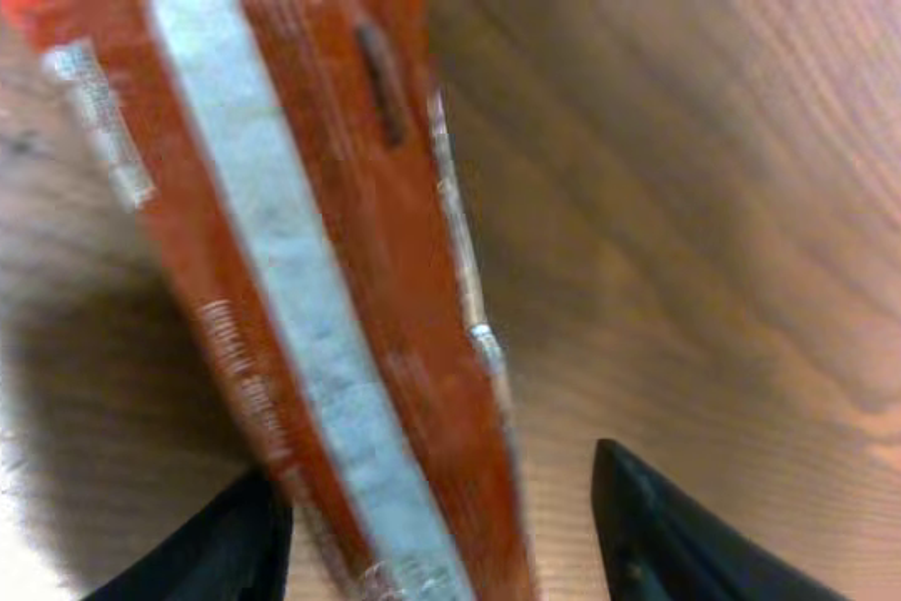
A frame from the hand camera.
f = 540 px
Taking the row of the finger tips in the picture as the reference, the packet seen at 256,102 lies above it.
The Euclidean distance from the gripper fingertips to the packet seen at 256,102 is 69 millimeters.
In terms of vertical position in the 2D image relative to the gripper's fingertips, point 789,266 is further up.
